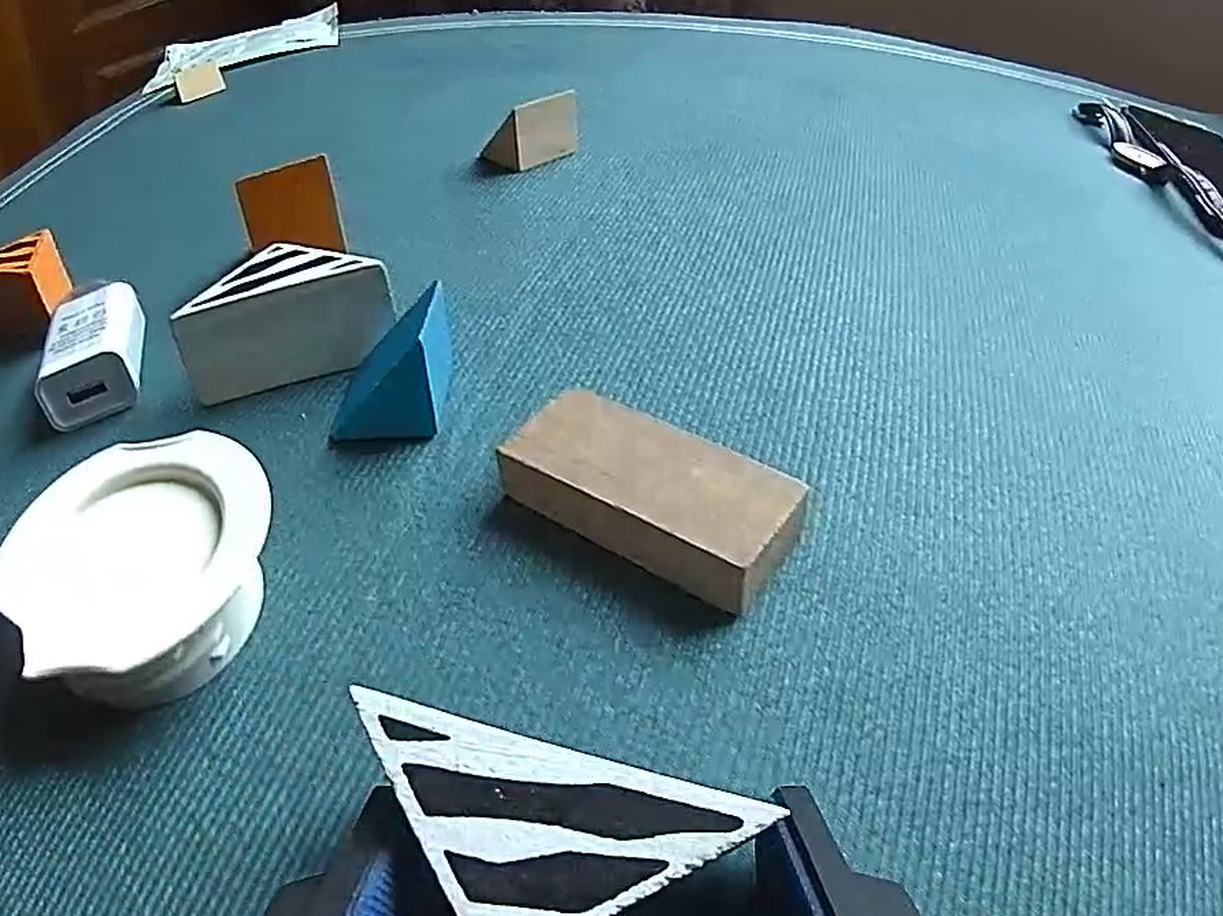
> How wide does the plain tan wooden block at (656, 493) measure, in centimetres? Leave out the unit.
3.0
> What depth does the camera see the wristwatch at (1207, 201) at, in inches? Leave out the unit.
10.6
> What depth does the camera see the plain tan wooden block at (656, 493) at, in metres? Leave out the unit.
0.160
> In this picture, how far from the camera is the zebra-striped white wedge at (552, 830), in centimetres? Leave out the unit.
9.6
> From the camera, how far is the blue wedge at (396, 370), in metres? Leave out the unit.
0.180
